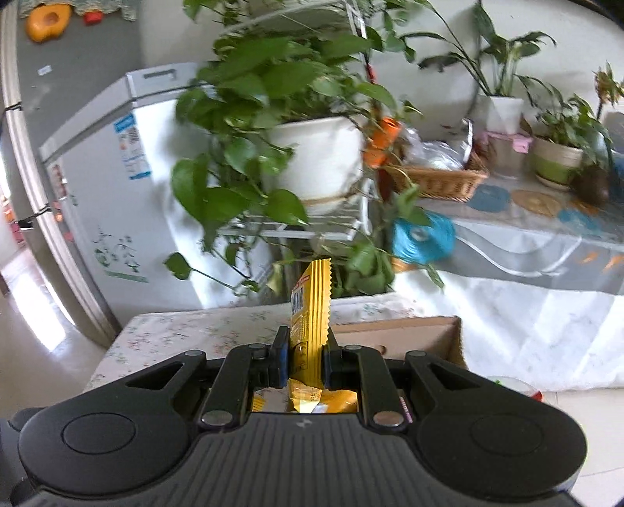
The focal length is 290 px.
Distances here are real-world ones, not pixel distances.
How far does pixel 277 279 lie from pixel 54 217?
29.72 inches

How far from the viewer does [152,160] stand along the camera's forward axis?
15.29 inches

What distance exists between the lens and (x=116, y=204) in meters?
0.47

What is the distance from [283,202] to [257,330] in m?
0.22

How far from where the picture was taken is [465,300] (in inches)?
17.90

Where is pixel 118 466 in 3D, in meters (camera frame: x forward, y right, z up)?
(0.035, -0.033, -0.036)

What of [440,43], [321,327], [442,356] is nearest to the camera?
[321,327]

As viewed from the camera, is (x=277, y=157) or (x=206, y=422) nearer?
(x=206, y=422)

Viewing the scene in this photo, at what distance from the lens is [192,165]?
33.6 centimetres

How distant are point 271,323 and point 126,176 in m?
0.36

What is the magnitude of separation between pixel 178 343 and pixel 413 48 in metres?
0.78

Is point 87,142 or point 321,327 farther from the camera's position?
point 87,142

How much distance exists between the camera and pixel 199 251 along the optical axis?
51.5 cm

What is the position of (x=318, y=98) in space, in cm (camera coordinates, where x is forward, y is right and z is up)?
(38.6, 2.3, 25.4)

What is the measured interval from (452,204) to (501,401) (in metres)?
0.46

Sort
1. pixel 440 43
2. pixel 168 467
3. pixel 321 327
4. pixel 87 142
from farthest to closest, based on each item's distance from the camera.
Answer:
pixel 440 43, pixel 87 142, pixel 321 327, pixel 168 467

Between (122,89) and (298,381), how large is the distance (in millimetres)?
468

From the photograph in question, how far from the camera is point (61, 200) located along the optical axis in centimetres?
57.5

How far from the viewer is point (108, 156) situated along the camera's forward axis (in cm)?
40.6

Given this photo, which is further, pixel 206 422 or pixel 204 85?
pixel 204 85

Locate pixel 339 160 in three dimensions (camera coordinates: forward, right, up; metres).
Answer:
(0.399, 0.054, 0.154)

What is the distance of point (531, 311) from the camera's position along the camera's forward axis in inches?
15.74

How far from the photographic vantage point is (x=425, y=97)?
1.869 ft
